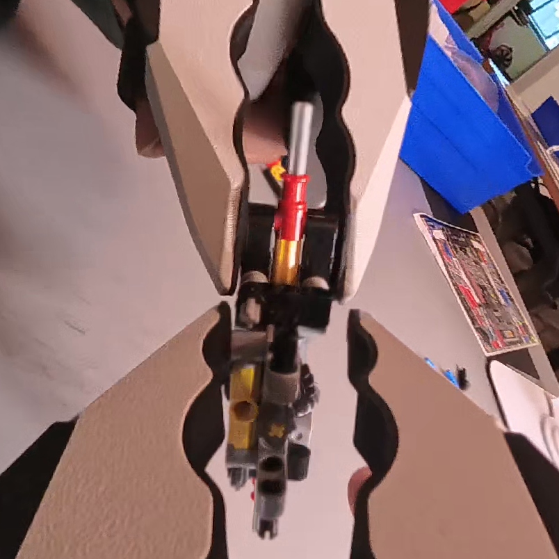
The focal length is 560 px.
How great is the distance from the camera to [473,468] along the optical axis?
81 mm

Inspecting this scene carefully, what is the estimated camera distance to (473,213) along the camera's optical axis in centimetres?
77.0

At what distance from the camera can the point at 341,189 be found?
15.3 centimetres

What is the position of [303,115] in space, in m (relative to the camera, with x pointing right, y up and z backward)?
(0.006, 0.038, -0.146)

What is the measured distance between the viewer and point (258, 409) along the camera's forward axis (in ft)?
0.434

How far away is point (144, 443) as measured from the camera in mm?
87

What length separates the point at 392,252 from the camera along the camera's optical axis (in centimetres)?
49.3

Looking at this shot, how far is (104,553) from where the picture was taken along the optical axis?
68 millimetres

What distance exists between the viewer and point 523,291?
2023 mm

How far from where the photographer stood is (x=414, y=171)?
66.5 cm
